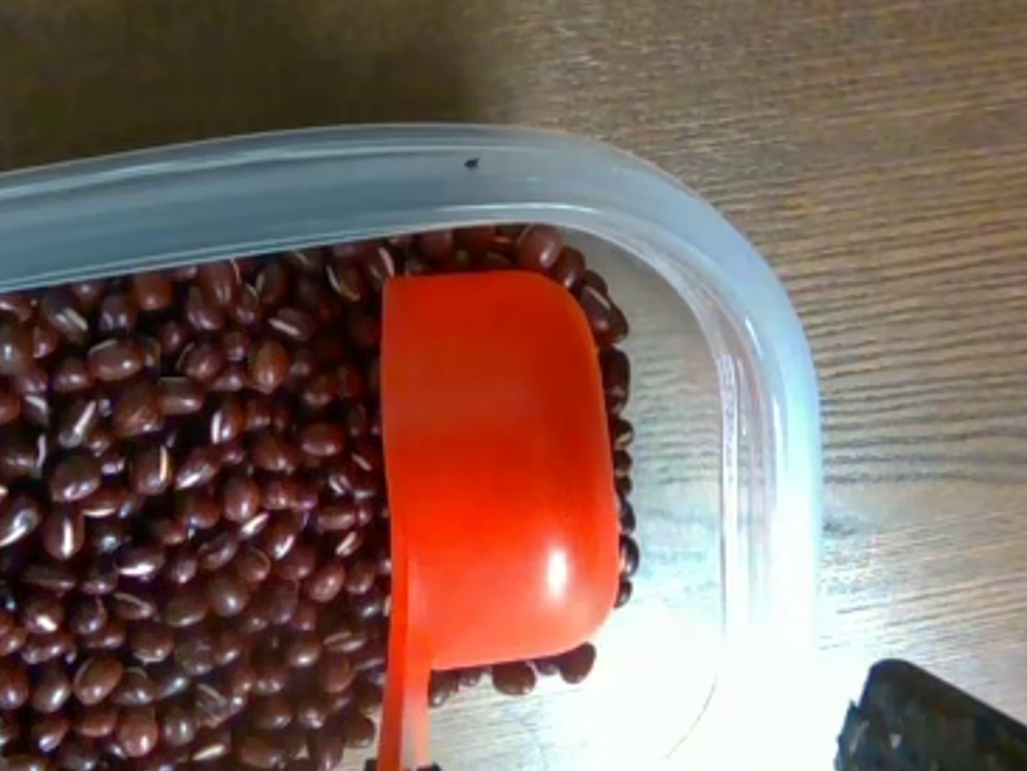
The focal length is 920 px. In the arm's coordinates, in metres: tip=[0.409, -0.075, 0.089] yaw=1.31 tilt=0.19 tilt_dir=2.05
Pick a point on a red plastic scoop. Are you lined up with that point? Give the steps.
Red plastic scoop: at (496, 440)
Spot straight below the gripper: (375, 487)
Offset right in the image ≈ 0.013 m
Offset up in the image ≈ 0.016 m
Image right, in the arm's axes = (cos(yaw), sin(yaw)) = (cos(1.31), sin(1.31)) = (0.258, 0.966)
Image up, in the arm's axes = (-sin(yaw), cos(yaw)) = (-0.966, 0.258)
Move = offset right * image right + offset up * image up = 0.013 * (0.258, 0.966) + 0.016 * (-0.966, 0.258) = (-0.012, 0.017) m
Goal = tip + move = (0.409, -0.075) + (-0.012, 0.017) = (0.397, -0.058) m
Distance to move = sqrt((-0.012)^2 + 0.017^2) = 0.021 m
Lined up (within 0.02 m)? 0.021 >= 0.02, so no
